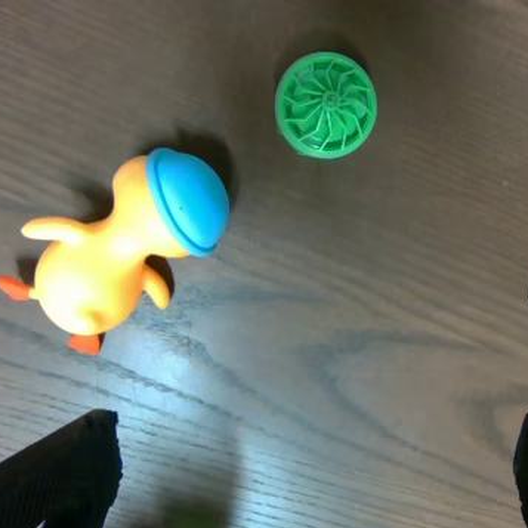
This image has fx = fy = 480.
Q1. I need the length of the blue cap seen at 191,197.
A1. roughly 4.9 cm

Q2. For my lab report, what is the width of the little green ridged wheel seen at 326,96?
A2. roughly 5.0 cm

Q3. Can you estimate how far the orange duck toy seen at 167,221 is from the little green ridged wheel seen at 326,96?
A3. roughly 9.7 cm

